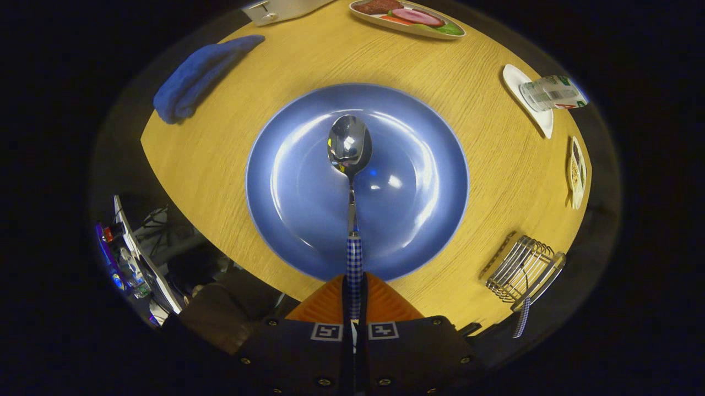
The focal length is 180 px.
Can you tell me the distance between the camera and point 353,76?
0.482 feet

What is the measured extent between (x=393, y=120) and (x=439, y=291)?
248 mm

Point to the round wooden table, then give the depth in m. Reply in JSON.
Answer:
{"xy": [220, 165], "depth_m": 0.170}

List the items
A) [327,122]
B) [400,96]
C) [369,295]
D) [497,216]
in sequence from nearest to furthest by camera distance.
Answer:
1. [369,295]
2. [400,96]
3. [327,122]
4. [497,216]

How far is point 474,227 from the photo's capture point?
0.182 m

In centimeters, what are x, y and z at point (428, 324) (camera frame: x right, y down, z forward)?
(3.4, 6.5, 6.2)

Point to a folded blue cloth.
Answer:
(199, 73)

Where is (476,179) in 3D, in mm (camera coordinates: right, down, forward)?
(133, -33, 169)

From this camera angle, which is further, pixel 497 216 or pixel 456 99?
pixel 497 216

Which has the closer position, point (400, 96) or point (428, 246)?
point (400, 96)

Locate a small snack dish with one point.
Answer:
(576, 173)

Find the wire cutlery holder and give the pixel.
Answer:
(524, 269)

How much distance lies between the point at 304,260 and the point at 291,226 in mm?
41

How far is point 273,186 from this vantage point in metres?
0.161

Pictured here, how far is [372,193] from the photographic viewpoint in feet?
0.555

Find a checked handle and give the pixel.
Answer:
(522, 319)

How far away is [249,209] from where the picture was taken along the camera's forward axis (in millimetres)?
143

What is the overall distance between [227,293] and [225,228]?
22.3 cm

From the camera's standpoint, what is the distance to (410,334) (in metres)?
0.058

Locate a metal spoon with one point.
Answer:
(350, 146)

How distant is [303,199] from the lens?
0.553 feet

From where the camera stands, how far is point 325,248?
0.176m

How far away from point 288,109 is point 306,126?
0.098 ft
